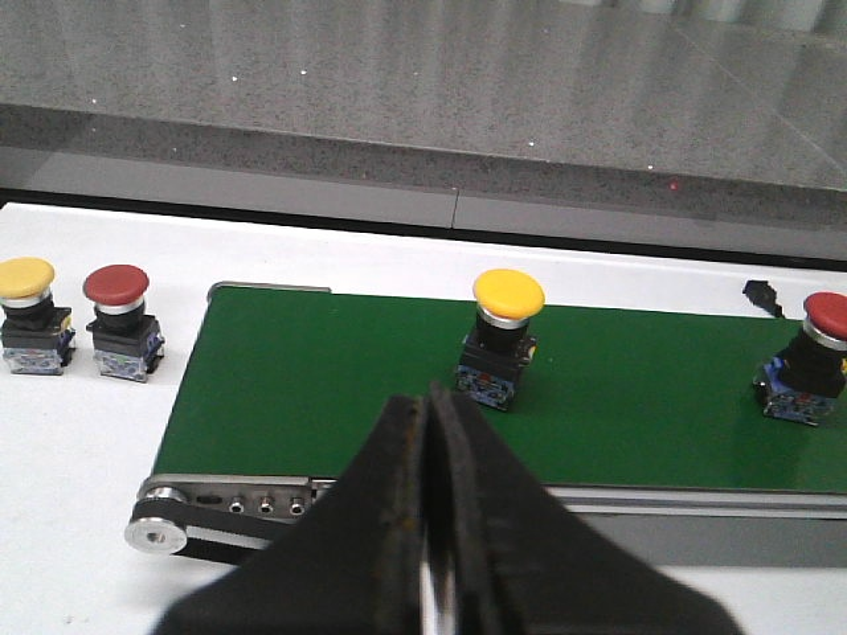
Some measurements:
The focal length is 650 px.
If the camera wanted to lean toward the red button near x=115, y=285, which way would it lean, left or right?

Left

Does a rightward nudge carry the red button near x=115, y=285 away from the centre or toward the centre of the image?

Toward the centre

